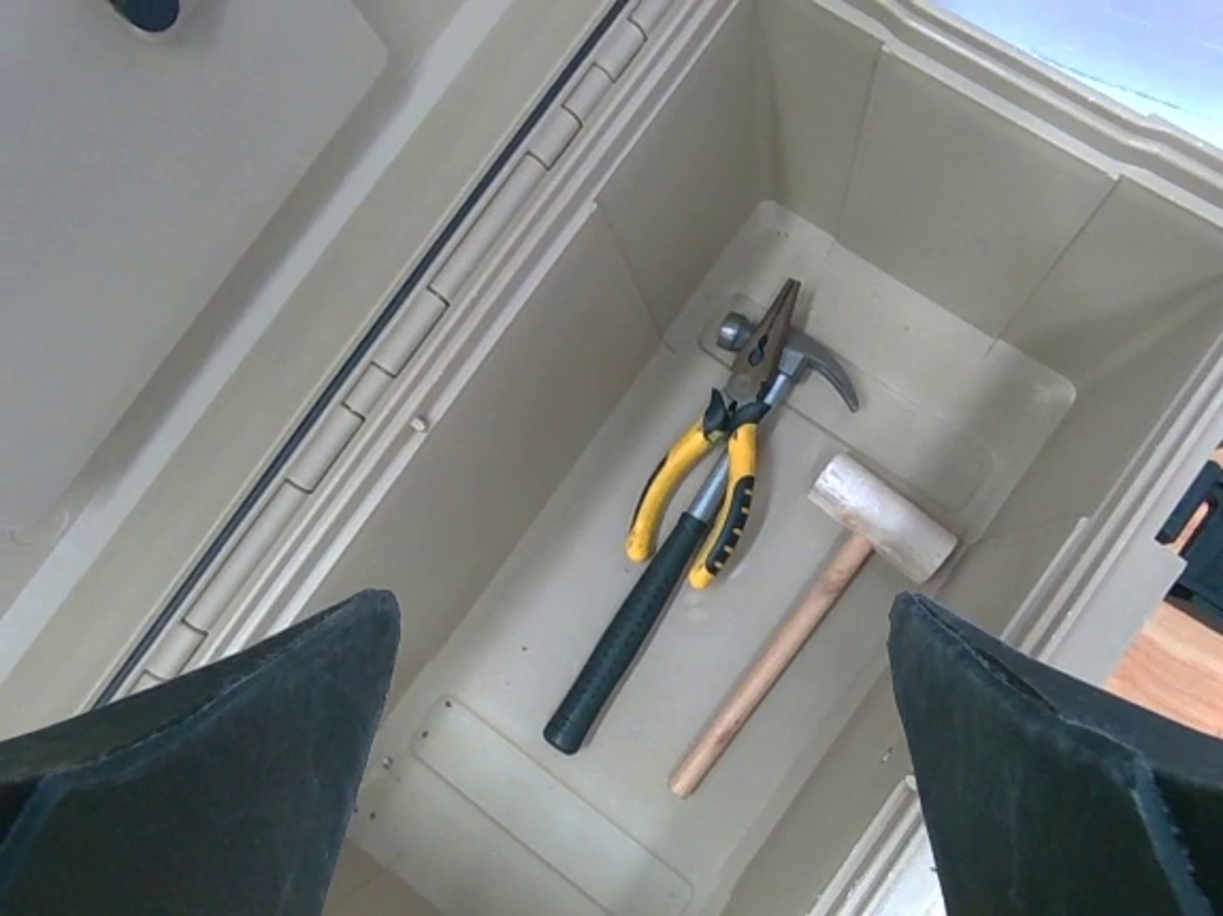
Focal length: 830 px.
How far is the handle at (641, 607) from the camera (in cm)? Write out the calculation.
True span ≈ 13.5 cm
Edge pixels: (556, 748), (697, 518)
Span in pixels = sqrt((697 - 556)^2 + (748 - 518)^2) = 270 px
Distance = focal length * true span / span in pixels = 830 * 13.5 / 270 = 41.5 cm
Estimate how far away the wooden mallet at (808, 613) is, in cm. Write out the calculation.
True span ≈ 18.4 cm
Edge pixels: (674, 789), (899, 495)
Span in pixels = sqrt((899 - 674)^2 + (789 - 495)^2) = 370 px
Distance = focal length * true span / span in pixels = 830 * 18.4 / 370 = 41.3 cm
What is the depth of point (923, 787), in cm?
13.1
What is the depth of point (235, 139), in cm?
21.4
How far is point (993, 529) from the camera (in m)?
0.39
